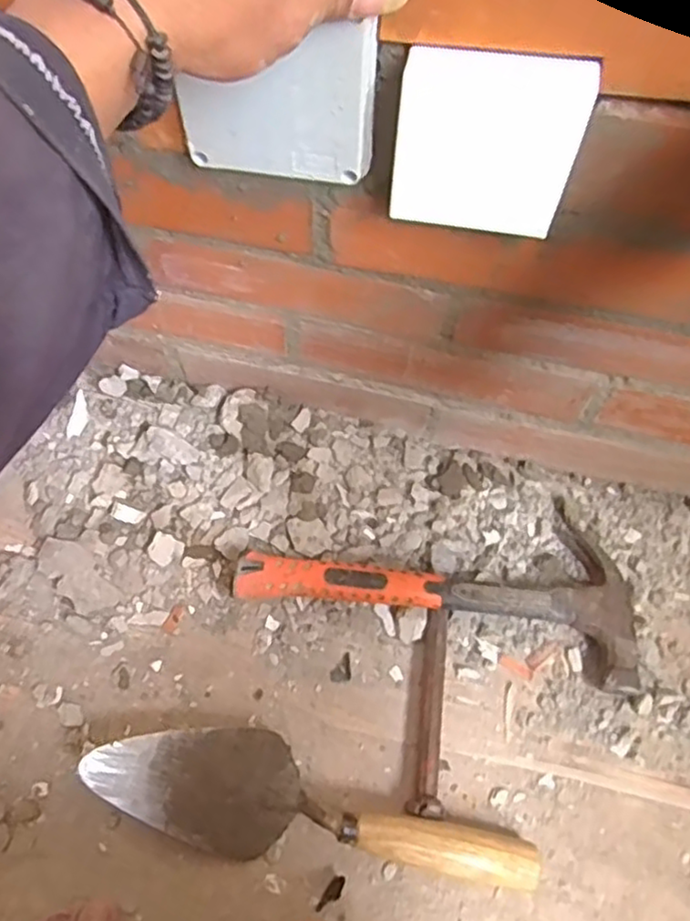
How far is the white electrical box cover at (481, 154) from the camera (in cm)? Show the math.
Edges: (396, 126), (580, 146)
Physical size parallel to the image plane ~ 9.3 cm
Apparent size = sqrt((580 - 396)**2 + (146 - 126)**2) = 185 px
Focal length ~ 680 px
Distance from the camera = focal length * physical size / apparent size = 680 * 9.3 / 185 = 34.2 cm
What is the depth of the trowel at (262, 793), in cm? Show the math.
Edges: (102, 798), (532, 844)
Physical size parallel to the image plane ~ 30.1 cm
Apparent size = sqrt((532 - 102)**2 + (844 - 798)**2) = 432 px
Distance from the camera = focal length * physical size / apparent size = 680 * 30.1 / 432 = 47.4 cm
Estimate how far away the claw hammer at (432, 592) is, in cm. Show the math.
Edges: (240, 556), (637, 658)
Physical size parallel to the image plane ~ 33.2 cm
Apparent size = sqrt((637 - 240)**2 + (658 - 556)**2) = 410 px
Distance from the camera = focal length * physical size / apparent size = 680 * 33.2 / 410 = 55.1 cm
